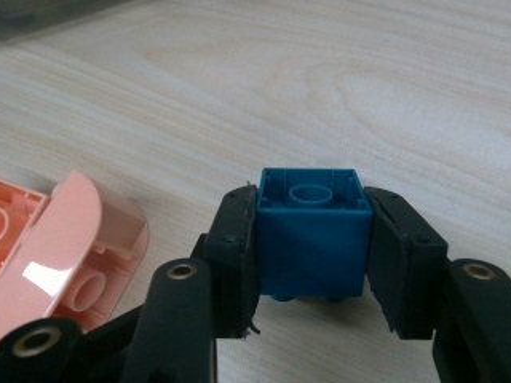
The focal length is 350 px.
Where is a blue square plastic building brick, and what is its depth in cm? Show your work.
Position in the image: (312, 208)
Opposite edges: (313, 169), (313, 296)
Apparent size = 296 - 169 = 127 px
Real size ≈ 3.4 cm
Depth = focal length × real size / apparent size = 350 × 3.4 / 127 = 9.4 cm
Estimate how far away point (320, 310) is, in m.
0.116
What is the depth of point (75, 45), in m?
0.163
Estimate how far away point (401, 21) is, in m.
0.151
